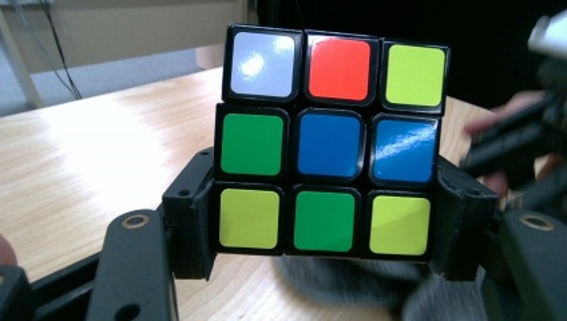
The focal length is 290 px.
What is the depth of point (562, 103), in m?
0.176
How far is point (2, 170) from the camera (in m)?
0.272
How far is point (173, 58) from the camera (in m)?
1.867
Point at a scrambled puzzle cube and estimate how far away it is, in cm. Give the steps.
Position in the image: (329, 113)
Opposite edges: (215, 136), (436, 156)
Size in the image = sqrt((436 - 215)^2 + (156 - 136)^2) = 222 px
Actual size: about 6.4 cm
Distance = focal length * actual size / size in the image = 290 * 6.4 / 222 = 8.4 cm
